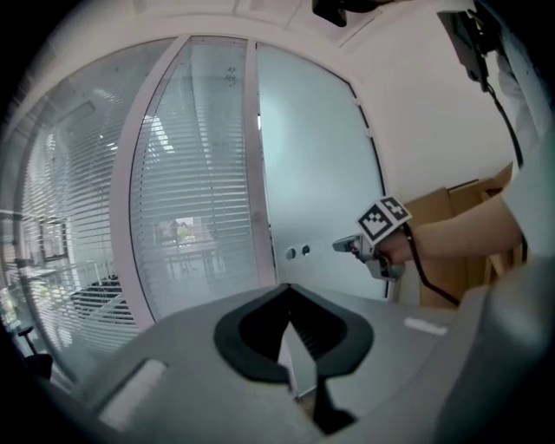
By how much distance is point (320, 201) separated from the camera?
52.6 centimetres

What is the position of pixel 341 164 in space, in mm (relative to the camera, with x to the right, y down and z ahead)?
(309, -281, 597)

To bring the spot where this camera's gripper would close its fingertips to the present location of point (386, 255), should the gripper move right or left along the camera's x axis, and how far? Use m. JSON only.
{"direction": "right", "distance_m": 0.217}

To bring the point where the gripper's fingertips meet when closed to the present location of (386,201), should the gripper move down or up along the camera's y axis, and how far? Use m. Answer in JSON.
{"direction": "up", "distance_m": 0.090}

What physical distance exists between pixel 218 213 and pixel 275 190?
0.683 ft

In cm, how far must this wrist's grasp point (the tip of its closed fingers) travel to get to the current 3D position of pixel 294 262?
36.7

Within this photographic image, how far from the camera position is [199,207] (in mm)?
341

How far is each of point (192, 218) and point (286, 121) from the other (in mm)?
531

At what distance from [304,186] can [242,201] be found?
0.826ft

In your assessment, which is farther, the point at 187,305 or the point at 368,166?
the point at 368,166

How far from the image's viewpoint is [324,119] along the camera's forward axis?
0.584 meters

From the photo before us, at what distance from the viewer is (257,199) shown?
409 millimetres

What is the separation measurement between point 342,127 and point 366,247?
749 millimetres

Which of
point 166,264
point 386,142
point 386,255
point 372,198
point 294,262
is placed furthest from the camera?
point 386,142

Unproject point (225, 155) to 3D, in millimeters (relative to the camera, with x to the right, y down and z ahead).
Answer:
(-173, -205, 374)

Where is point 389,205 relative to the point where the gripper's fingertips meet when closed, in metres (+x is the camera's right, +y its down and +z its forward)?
(0.210, -0.083, 0.104)

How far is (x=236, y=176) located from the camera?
0.386m

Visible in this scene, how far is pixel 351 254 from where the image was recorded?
0.583 m

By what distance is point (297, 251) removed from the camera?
46.6 cm

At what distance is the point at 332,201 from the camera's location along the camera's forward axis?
0.553 meters

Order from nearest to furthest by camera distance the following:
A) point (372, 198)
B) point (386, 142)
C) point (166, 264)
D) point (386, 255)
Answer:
point (386, 255) < point (166, 264) < point (372, 198) < point (386, 142)

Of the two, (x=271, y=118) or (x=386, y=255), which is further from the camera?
(x=271, y=118)

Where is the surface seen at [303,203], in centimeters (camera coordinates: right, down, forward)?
(9.1, -6.3, 49.4)

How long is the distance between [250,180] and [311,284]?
17.63 inches

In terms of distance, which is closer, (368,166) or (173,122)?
(173,122)

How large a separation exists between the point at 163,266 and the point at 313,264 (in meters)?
0.508

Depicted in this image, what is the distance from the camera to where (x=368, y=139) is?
0.741m
